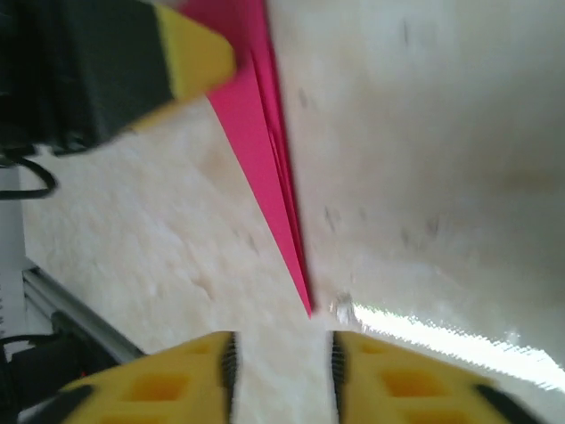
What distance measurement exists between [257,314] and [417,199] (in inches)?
4.47

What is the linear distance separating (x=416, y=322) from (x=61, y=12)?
6.98 inches

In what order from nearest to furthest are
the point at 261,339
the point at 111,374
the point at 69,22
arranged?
the point at 111,374, the point at 69,22, the point at 261,339

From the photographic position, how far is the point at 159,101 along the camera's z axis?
0.466ft

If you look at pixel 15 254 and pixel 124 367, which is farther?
pixel 15 254

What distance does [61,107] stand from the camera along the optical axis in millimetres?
141

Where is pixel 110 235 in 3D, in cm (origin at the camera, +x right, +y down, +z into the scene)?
(-16.7, 2.3, 33.8)

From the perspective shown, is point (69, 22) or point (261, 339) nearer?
point (69, 22)

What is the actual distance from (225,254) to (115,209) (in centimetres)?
16.6

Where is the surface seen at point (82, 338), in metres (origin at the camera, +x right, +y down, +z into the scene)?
(-0.234, 0.147, 0.404)

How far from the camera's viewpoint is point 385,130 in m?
0.139

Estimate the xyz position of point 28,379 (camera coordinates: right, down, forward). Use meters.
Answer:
(-0.264, 0.174, 0.360)

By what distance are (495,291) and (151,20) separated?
0.159 metres

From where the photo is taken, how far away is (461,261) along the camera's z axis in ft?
0.404

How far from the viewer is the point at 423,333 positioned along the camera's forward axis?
0.134 metres

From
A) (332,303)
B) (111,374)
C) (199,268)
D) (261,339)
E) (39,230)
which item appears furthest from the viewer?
(39,230)

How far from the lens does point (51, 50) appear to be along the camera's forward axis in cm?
13.3

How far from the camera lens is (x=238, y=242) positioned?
206 mm

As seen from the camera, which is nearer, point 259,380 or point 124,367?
point 124,367

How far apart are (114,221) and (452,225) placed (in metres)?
0.299

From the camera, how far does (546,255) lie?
4.18 inches

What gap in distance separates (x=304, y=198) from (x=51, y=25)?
0.400ft

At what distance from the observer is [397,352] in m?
0.076
